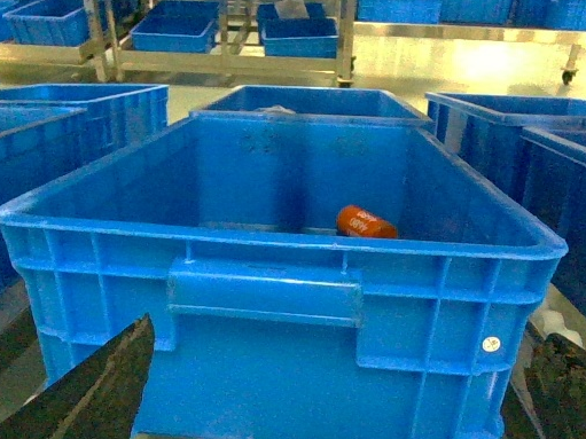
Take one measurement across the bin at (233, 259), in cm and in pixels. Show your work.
Physical size ≈ 30.1 cm
Edge pixels: (2, 229), (542, 300)
Apparent size = √((542 − 2)² + (300 − 229)²) = 545 px
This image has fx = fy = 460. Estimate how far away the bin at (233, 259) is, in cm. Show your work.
Distance from the camera = focal length × physical size ÷ apparent size = 460 × 30.1 ÷ 545 = 25.4 cm
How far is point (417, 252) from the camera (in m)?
0.234
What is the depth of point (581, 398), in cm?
8.4
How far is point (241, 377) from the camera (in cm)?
28.4
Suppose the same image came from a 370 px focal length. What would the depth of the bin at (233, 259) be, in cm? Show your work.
Distance from the camera = focal length × physical size ÷ apparent size = 370 × 30.1 ÷ 545 = 20.4 cm
